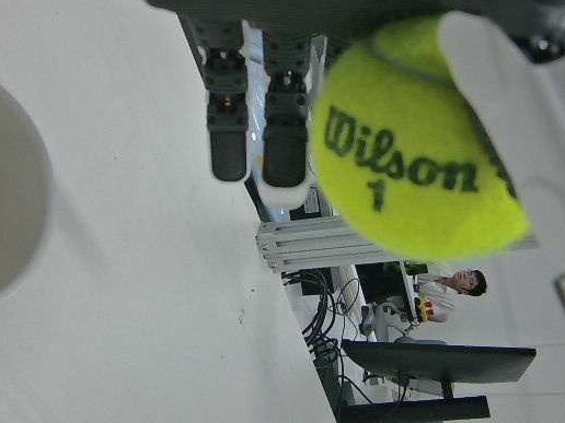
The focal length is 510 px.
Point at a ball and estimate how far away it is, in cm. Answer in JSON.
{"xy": [405, 168], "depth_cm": 9.8}
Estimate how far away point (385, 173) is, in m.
0.100
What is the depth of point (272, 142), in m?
0.175
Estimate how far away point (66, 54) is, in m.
0.383
